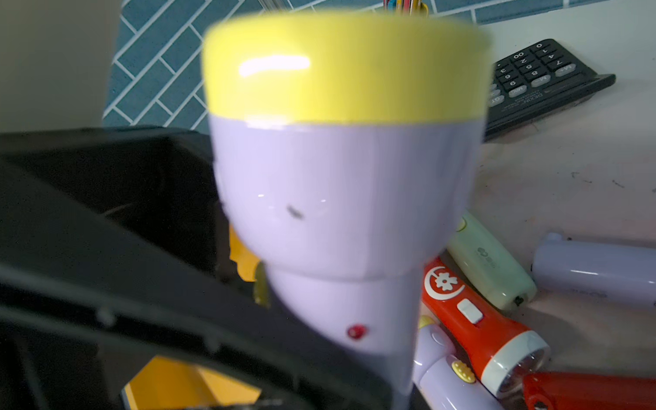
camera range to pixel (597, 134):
11.0 inches
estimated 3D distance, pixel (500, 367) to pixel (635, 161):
8.4 inches
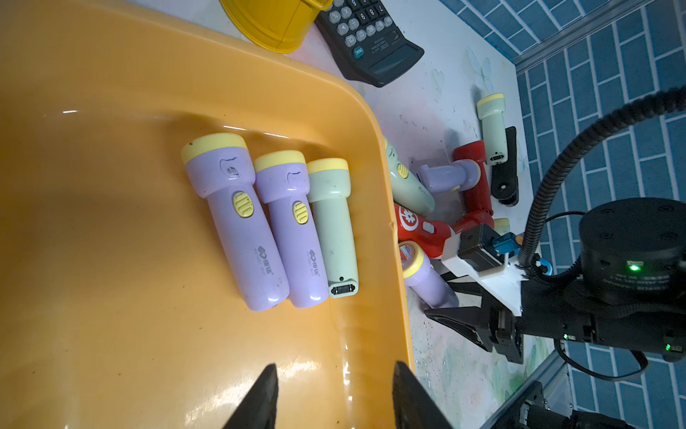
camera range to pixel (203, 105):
7.5 inches
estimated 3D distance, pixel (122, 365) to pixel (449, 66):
23.1 inches
